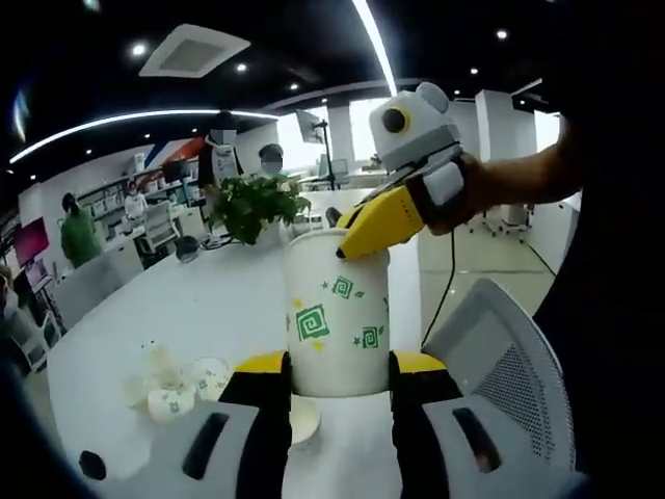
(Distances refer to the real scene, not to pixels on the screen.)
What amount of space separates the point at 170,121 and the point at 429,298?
5.967 m

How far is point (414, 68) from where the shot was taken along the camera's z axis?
121.10 inches

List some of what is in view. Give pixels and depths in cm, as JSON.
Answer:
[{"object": "white bench", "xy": [207, 301], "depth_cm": 54.2}]

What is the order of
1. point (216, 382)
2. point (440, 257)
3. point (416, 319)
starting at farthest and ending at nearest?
1. point (440, 257)
2. point (416, 319)
3. point (216, 382)

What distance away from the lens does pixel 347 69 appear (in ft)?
11.168

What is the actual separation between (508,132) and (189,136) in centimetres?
797.2

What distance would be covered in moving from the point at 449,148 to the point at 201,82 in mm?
4415

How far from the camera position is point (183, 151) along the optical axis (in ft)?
14.774

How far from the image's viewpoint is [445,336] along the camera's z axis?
30.8 centimetres

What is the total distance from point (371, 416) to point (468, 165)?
0.330m

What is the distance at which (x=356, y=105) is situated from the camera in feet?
16.268

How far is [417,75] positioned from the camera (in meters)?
3.322

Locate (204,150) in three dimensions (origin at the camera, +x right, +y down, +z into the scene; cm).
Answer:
(-103.1, -76.5, 135.5)

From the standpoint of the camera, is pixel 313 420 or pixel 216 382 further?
pixel 216 382

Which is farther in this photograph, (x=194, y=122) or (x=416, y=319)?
(x=194, y=122)

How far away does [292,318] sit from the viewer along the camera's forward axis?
107 mm

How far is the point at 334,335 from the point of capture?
9.3 cm

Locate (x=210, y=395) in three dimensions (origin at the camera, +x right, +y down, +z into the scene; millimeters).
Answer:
(-182, 210, 224)
